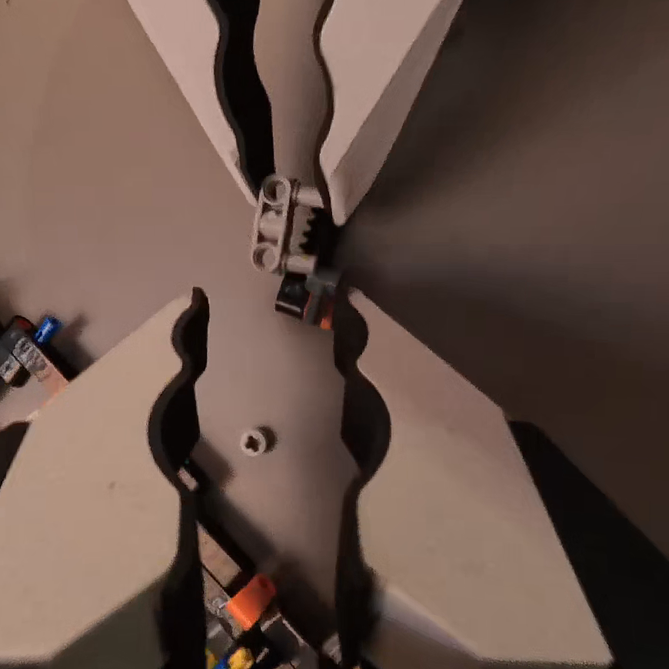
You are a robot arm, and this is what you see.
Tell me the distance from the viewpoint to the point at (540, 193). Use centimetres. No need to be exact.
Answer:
16
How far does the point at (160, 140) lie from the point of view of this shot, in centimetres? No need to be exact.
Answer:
18
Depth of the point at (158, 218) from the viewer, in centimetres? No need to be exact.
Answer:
18
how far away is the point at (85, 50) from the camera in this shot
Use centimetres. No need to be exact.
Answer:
19
